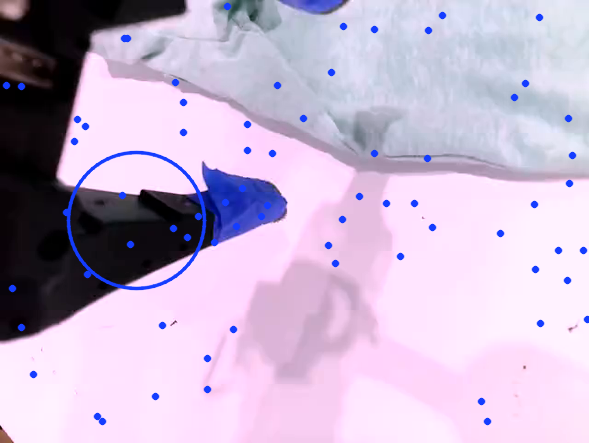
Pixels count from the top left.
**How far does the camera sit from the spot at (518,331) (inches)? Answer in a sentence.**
The range from the camera to the spot at (518,331) is 3.9 in.

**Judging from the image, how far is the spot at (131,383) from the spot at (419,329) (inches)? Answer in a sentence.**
The real-world distance between the spot at (131,383) and the spot at (419,329) is approximately 6.3 in.

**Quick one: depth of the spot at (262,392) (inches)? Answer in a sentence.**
The photo places the spot at (262,392) at a depth of 5.7 in.

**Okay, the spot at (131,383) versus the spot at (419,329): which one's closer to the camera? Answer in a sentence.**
Comparing how far the spot at (131,383) and the spot at (419,329) are from the camera, the nearer is the spot at (419,329).

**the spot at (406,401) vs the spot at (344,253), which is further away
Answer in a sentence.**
Of the spot at (406,401) and the spot at (344,253), the one farther from the camera is the spot at (344,253).

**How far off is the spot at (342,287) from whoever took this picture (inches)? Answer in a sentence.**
The spot at (342,287) lies at roughly 5.3 in from the camera.

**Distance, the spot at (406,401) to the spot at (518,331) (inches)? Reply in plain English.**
Straight-line distance, the spot at (406,401) to the spot at (518,331): 1.6 in.

